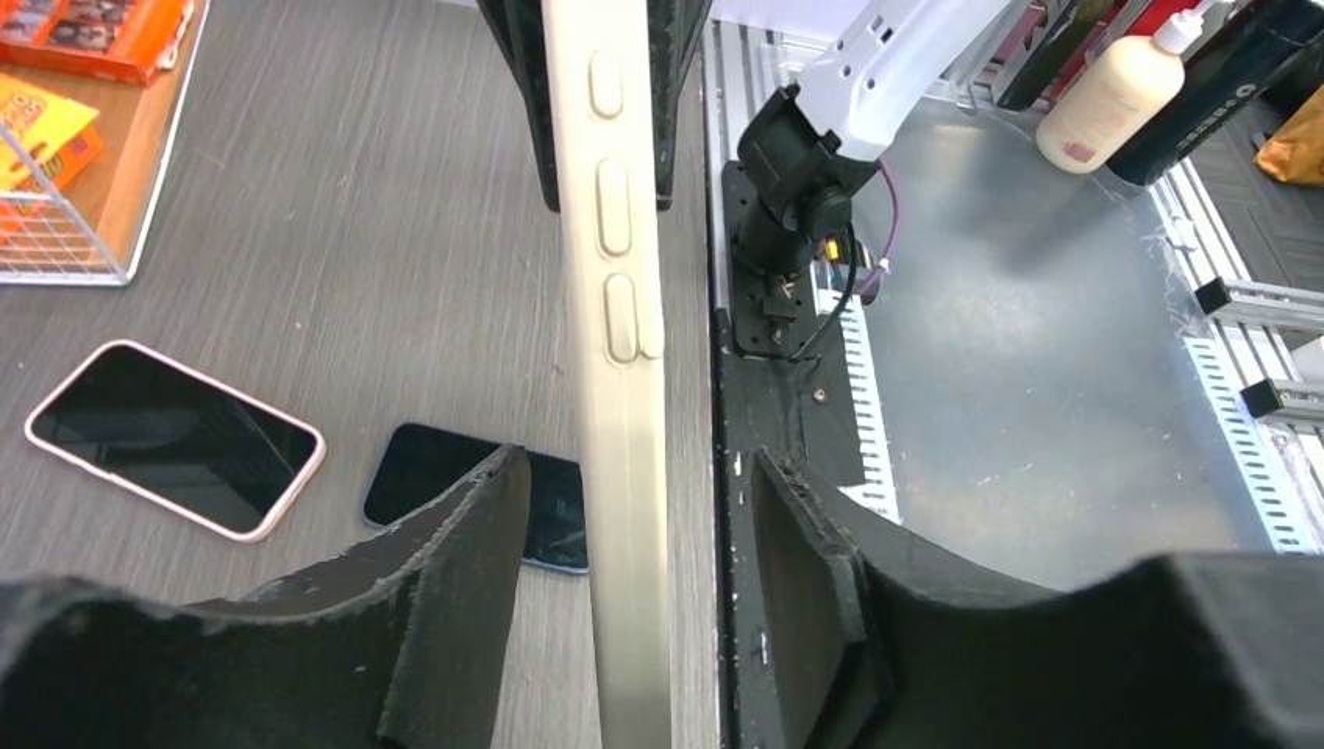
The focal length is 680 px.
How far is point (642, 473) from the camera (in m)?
0.10
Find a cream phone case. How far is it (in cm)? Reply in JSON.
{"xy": [259, 531], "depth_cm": 38.3}
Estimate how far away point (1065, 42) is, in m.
0.69
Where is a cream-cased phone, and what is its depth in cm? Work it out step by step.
Location: (636, 429)
Opposite edges: (575, 376), (662, 369)
Size in pixels = sqrt((662 - 575)**2 + (376 - 369)**2) = 87 px
True size ~ 1.2 cm
Depth = focal length * true size / size in pixels = 680 * 1.2 / 87 = 9.4 cm
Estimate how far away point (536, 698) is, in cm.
38.4
